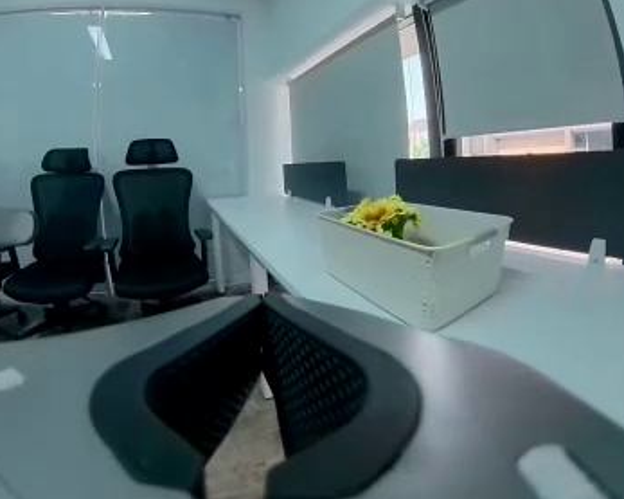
Prompt: In this picture, how far from the camera is point (x=85, y=128)? Answer in a sentence.
Response: The range from the camera to point (x=85, y=128) is 1.40 m.

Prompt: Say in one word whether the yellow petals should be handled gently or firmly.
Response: gently

Prompt: Where along the depth axis is point (x=168, y=29), counting from the camera? Answer in a sentence.
Response: In this image, the depth of point (x=168, y=29) is roughly 1.43 m.

Prompt: In terms of distance from the camera, does the flowers @ (x=385, y=217) exceed the basket @ (x=430, y=263)?
Response: Yes.

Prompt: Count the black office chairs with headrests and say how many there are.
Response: two chairs

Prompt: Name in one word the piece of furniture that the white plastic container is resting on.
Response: desk

